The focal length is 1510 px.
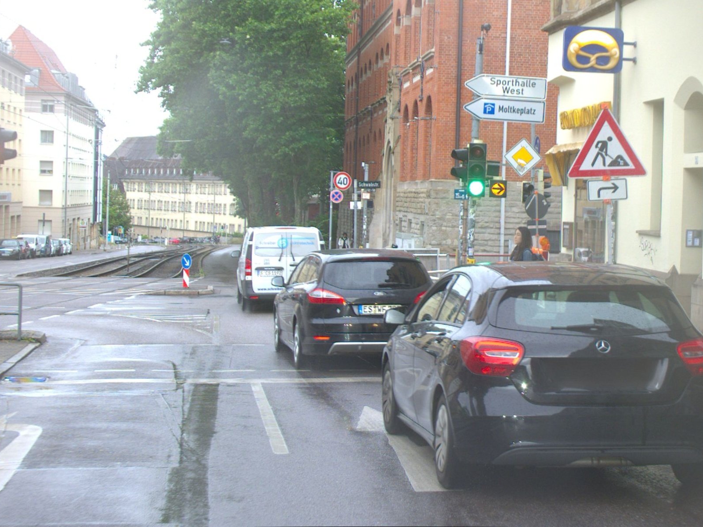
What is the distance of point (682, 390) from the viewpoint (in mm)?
8724

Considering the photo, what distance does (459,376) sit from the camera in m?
8.71

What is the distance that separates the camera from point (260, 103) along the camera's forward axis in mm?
70913

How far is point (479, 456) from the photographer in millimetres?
8716

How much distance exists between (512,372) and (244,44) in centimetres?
6684

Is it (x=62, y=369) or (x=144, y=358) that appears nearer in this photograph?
(x=62, y=369)

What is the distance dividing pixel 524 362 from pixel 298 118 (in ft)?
219

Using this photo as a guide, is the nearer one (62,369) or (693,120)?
(62,369)

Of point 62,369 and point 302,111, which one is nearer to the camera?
point 62,369

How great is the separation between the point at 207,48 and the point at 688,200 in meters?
55.8

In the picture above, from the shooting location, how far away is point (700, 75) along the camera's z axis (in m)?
20.1

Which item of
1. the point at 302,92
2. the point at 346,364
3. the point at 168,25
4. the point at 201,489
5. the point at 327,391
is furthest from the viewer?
the point at 168,25

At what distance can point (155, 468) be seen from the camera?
34.0 ft

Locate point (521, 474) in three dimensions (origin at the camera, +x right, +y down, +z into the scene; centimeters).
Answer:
(97, 120, 863)

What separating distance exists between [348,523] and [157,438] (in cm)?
385

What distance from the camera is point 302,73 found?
74179 millimetres

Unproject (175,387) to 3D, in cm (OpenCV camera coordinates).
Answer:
(-191, 134, 1635)

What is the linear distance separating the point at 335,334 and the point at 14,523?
9407 millimetres

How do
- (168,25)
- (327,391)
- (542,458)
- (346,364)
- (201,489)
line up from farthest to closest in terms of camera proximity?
(168,25) → (346,364) → (327,391) → (201,489) → (542,458)

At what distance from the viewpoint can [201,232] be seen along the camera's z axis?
41194 millimetres

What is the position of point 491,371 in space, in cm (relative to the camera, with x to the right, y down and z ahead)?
(81, 63, 874)

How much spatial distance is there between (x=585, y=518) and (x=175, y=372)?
1002 cm

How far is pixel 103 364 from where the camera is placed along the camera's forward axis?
19013 mm
